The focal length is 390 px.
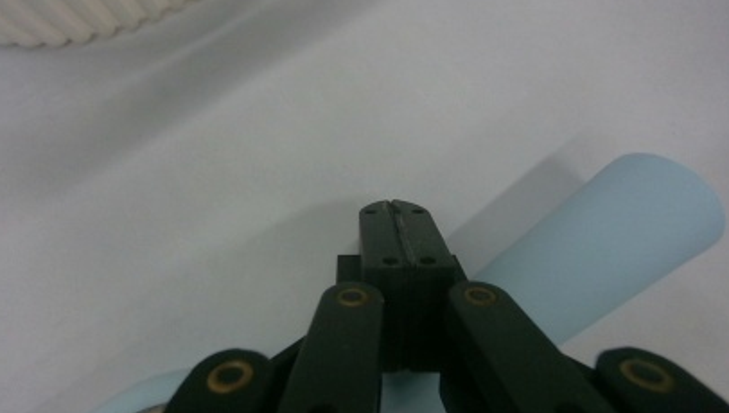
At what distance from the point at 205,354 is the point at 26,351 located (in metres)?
0.048

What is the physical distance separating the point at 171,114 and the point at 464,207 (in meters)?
0.098

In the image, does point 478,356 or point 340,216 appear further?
point 340,216

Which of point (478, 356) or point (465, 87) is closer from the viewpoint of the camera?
point (478, 356)

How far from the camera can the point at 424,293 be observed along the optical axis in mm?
75

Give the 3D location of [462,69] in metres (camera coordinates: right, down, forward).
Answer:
(0.034, -0.047, 0.134)

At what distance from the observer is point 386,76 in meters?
0.132

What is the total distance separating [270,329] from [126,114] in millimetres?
82

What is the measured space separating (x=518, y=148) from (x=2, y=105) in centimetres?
16.5

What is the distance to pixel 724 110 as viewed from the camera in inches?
5.42

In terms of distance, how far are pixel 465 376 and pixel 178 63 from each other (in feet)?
0.410

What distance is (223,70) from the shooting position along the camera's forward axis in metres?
0.128

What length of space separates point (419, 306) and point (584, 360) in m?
0.061

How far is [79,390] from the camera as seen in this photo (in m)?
0.103

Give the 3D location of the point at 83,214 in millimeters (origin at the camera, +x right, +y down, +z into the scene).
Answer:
(-84, 2, 114)

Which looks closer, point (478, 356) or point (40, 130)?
point (478, 356)

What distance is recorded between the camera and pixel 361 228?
8.8 cm

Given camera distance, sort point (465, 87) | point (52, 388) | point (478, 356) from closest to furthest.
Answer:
point (478, 356), point (52, 388), point (465, 87)

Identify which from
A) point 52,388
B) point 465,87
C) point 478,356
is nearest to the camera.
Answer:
point 478,356

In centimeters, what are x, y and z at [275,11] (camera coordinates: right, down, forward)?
(-3.1, -6.8, 13.4)

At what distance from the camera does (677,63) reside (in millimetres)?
141

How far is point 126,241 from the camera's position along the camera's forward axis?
113 mm

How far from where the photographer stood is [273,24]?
13.3 cm
